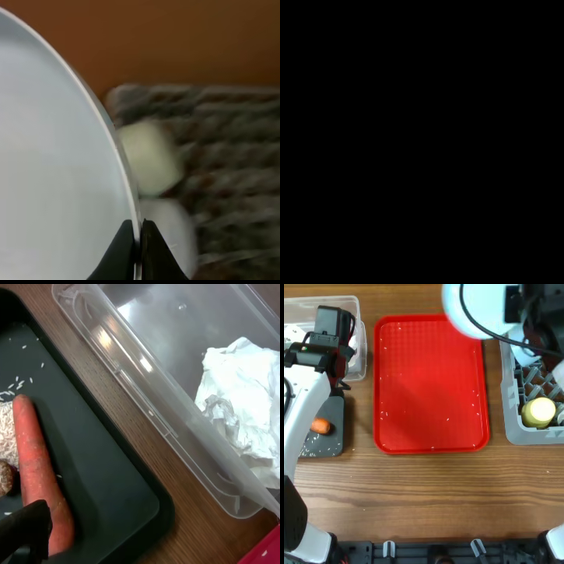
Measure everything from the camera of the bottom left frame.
Input: If we only count the gripper's forward direction, how far is the black tray at column 113, row 477 from the fingertips, in centimetres?
Output: 13.2 cm
Input: Forward gap along the gripper's axis between gripper tips and the crumpled napkin at column 260, row 417, in centimetres?
Output: 12.4 cm
Input: Checking alignment with the carrot at column 39, row 467: does the arm go left or right?
Output: left
Input: Sideways move to line up with the black tray at column 113, row 477, please. Measure in centimetres.
Output: 6.1 cm left
Input: left shift needed to align gripper with the crumpled napkin at column 260, row 417?
Output: no
Input: If the hand keeps moving straight where it points, how far until the fingertips are level with the carrot at column 39, row 467, in centimetres?
Output: 10.9 cm
